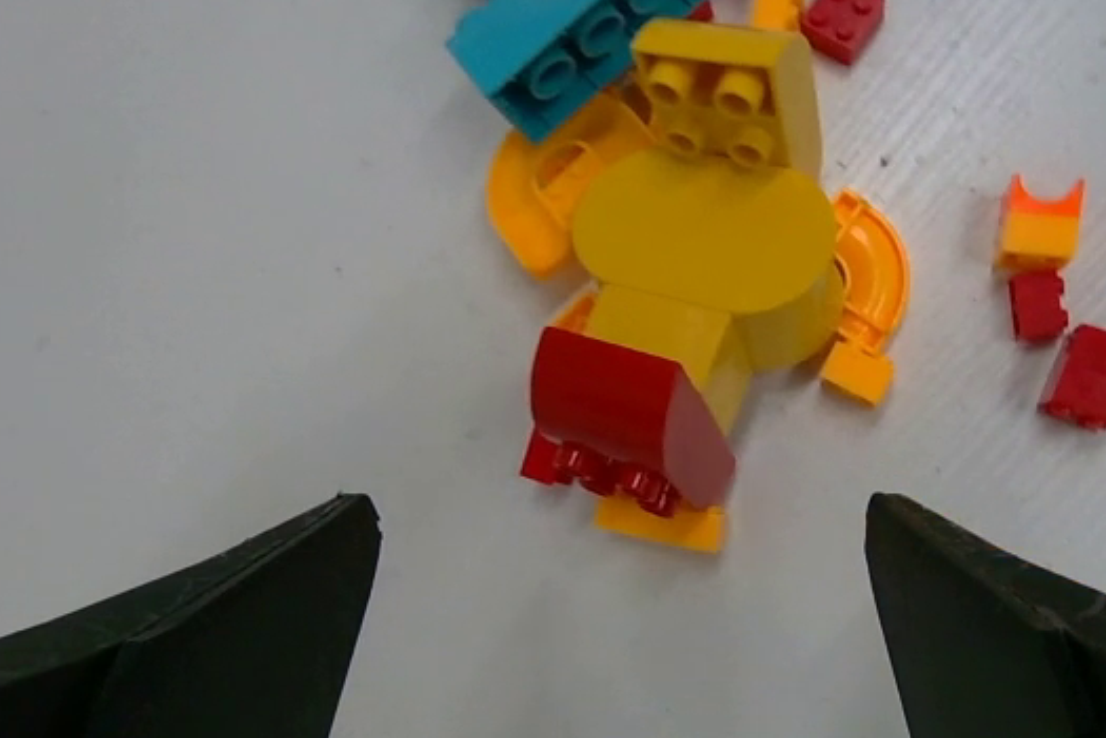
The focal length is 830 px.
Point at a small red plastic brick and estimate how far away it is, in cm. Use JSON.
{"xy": [843, 15], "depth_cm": 21.2}
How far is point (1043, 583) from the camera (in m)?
0.098
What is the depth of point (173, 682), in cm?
8.9
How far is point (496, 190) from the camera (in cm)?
22.4
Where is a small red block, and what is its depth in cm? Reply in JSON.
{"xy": [1041, 317], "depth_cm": 19.8}
